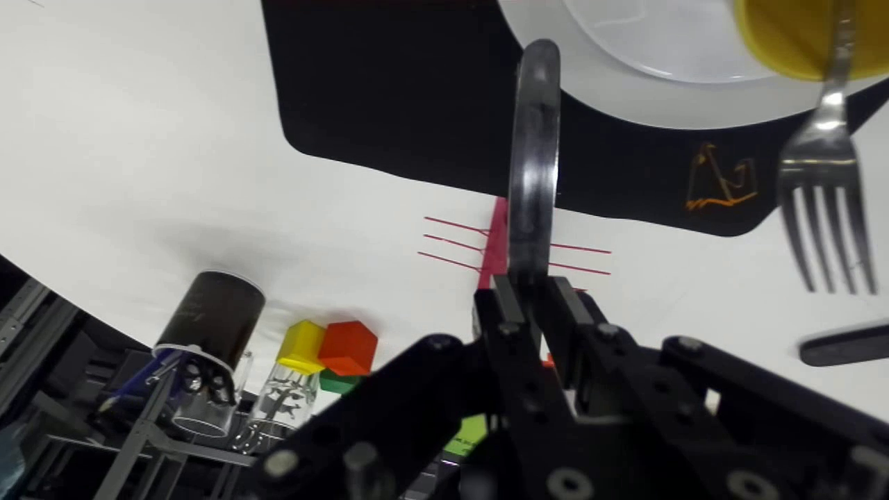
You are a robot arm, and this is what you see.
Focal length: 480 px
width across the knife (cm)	1.6
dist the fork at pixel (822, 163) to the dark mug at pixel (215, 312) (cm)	53.7
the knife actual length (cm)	7.9
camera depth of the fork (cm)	15.8
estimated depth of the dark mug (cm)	52.9
